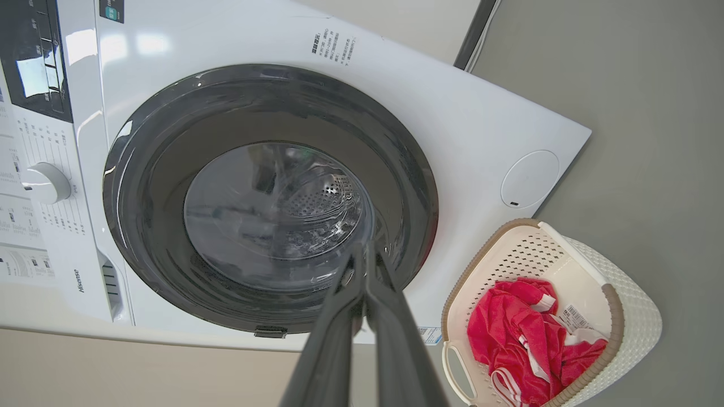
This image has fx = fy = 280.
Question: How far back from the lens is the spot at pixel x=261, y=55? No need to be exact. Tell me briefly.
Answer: 33 centimetres, roughly.

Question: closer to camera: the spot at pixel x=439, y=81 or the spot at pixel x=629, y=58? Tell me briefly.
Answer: The spot at pixel x=439, y=81 is closest.

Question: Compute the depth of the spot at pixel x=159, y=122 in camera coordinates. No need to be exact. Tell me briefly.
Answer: Close to 32 centimetres.

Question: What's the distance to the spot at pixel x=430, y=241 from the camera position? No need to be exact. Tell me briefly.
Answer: Approximately 47 centimetres.

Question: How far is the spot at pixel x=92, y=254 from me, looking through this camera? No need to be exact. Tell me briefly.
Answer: I'd say 45 centimetres.

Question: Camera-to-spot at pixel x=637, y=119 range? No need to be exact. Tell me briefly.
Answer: It's 40 centimetres away.

